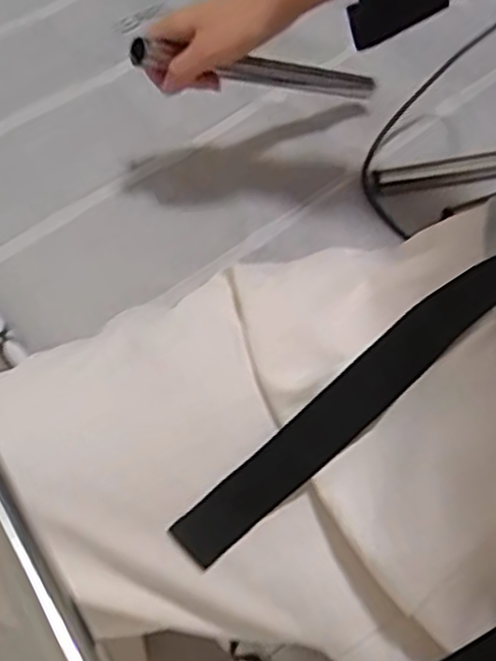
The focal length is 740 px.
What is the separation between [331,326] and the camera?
44.1 centimetres

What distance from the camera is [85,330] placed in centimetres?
57.0

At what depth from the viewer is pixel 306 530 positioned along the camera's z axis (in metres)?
0.426

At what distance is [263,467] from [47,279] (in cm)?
26.0

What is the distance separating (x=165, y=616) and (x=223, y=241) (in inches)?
12.00

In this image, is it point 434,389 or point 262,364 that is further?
point 262,364

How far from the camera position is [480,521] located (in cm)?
36.6

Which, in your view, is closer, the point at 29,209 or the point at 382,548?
the point at 382,548

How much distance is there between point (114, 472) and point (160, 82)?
11.91 inches

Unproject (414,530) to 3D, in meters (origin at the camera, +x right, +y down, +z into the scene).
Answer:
(0.085, 0.102, 0.381)

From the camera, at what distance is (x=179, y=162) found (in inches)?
26.30

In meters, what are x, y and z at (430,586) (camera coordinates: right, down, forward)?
(0.092, 0.129, 0.377)

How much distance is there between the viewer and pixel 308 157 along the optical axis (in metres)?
0.675

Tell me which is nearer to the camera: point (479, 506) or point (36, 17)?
point (479, 506)

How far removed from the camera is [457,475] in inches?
14.72

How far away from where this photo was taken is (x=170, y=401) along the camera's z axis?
436mm

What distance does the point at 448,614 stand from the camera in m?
0.374

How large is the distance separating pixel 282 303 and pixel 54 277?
21.5cm

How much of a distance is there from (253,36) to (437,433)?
12.19 inches

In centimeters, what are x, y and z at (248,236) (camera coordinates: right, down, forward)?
(0.1, -7.9, 62.6)

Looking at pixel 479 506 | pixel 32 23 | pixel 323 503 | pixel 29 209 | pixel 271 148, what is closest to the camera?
pixel 479 506

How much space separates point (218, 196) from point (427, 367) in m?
0.300

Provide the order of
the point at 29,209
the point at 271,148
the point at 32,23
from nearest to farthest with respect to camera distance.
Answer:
1. the point at 29,209
2. the point at 271,148
3. the point at 32,23
